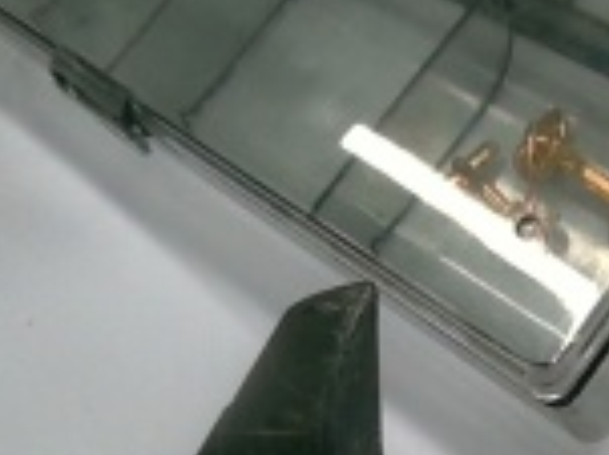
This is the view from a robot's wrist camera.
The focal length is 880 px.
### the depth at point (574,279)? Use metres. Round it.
0.15 m or so.

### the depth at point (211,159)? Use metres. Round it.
0.14 m or so.

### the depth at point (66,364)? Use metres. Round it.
0.20 m or so.

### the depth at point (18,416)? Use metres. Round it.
0.20 m or so.

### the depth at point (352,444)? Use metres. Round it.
0.08 m or so.

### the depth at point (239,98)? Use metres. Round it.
0.21 m or so.

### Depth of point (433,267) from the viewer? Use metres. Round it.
0.17 m.

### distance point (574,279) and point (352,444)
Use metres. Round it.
roughly 0.09 m

